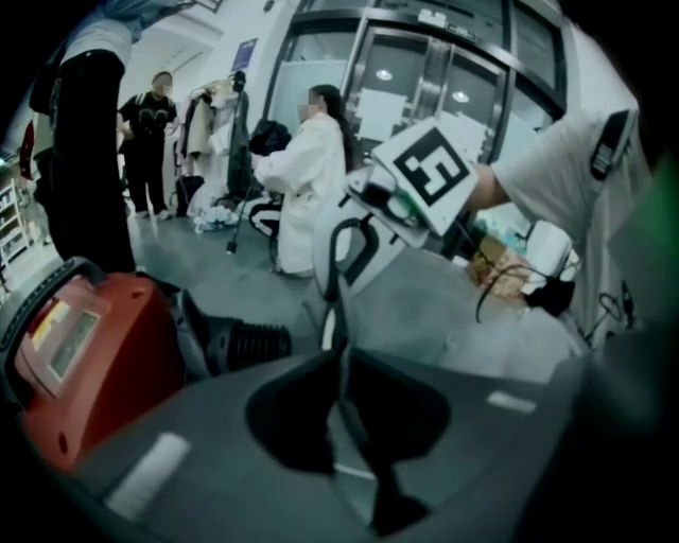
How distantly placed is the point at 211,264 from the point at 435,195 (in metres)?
1.050

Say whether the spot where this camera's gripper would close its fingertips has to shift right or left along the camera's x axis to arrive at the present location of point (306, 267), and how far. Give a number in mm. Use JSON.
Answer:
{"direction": "left", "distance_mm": 170}

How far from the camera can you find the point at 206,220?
1002 mm

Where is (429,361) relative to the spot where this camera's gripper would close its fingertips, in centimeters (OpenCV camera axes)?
(36.8, 32.9, 47.0)

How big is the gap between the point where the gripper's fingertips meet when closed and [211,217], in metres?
1.460

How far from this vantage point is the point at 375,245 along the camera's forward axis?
163mm

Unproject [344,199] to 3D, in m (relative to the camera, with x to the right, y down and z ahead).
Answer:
(0.003, -0.071, 0.148)

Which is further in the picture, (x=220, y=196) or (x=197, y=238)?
(x=220, y=196)

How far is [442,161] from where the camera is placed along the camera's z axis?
105mm

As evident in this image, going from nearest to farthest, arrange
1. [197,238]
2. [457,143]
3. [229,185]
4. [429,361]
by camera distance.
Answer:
[457,143], [429,361], [197,238], [229,185]

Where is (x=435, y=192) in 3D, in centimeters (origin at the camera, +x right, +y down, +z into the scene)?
(8.2, -6.9, 11.8)

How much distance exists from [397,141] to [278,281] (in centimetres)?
77.8

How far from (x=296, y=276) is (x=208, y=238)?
813mm

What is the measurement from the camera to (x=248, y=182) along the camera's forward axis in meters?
1.338

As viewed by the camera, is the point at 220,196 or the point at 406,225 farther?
the point at 220,196

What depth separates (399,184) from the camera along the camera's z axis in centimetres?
12.0

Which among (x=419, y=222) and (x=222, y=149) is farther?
(x=222, y=149)

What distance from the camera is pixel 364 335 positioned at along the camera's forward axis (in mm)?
632

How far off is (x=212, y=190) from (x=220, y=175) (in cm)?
19.5

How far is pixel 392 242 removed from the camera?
0.162 metres

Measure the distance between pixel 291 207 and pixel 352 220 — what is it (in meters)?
0.566

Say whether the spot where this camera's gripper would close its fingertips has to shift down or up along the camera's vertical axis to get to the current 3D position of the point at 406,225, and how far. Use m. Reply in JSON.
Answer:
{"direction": "up", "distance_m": 0.102}

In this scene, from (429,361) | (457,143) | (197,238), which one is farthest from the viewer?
(197,238)

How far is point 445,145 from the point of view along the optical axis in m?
0.100

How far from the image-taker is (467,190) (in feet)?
0.366

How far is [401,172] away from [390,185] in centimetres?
1.5

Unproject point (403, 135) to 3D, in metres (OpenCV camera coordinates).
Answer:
(0.053, -0.116, 0.105)
